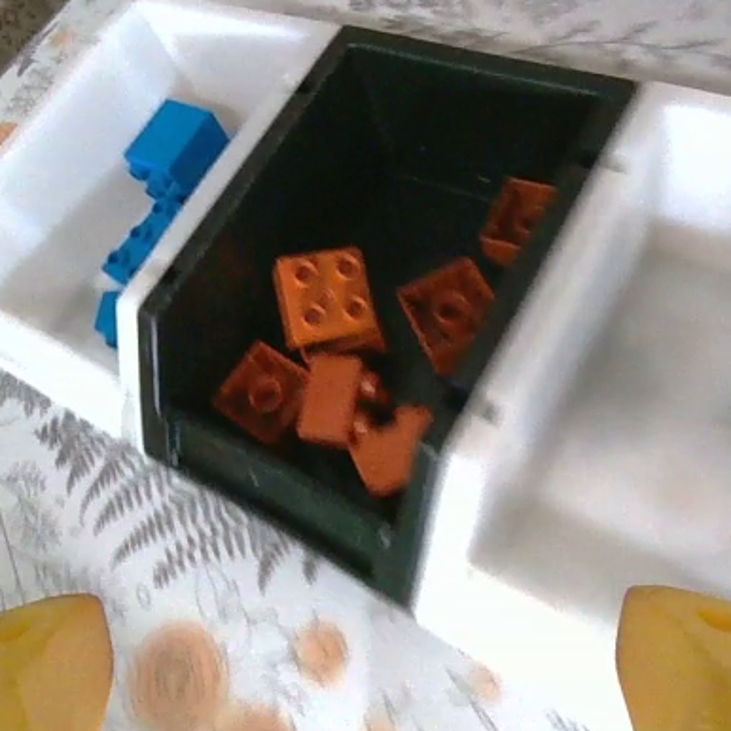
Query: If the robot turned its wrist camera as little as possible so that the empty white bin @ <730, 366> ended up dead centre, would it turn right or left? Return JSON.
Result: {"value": "right"}
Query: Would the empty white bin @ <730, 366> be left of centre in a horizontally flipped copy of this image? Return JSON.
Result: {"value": "yes"}
